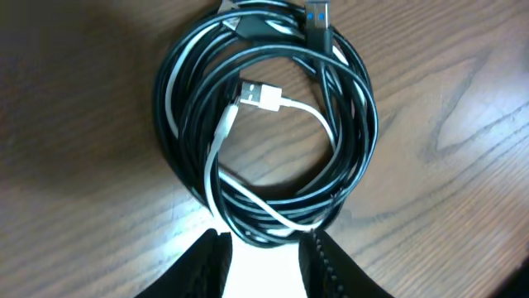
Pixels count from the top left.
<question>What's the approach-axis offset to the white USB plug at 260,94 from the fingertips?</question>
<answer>9.1 cm in the pointing direction.</answer>
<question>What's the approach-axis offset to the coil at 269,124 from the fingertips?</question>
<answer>It's 9.1 cm.</answer>
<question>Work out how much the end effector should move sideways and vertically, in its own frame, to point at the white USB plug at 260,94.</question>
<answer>It's 0.3 cm to the left and 3.0 cm up in the gripper's frame.</answer>
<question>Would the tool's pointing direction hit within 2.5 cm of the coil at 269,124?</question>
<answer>Yes</answer>
